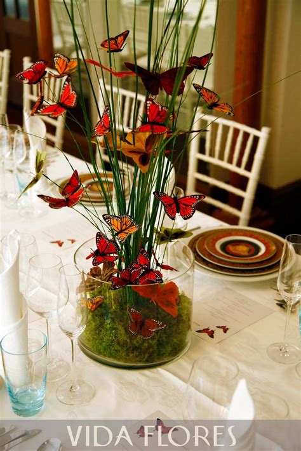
How long is the clear glass vase rim @ 144,284, as best you can tell in m? Answer in a sentence.
Answer:
The overall length of the clear glass vase rim @ 144,284 works out to 0.23 m.
Given the clear glass vase rim @ 144,284 and the decorative charger plate @ 234,272, return the one farther from the camera. Answer in a sentence.
Answer:
For the clear glass vase rim @ 144,284 versus the decorative charger plate @ 234,272, the deeper object is the decorative charger plate.
The length of the stacked plate @ 238,252 is what in m? Answer in a sentence.
Answer:
The true length of the stacked plate @ 238,252, not its pixel size, is 0.22 m.
How far is the place card @ 225,314 from the clear glass vase rim @ 144,284 in m? Answer in a sentence.
Answer:
The 3D distance between the place card @ 225,314 and the clear glass vase rim @ 144,284 comes to 0.32 m.
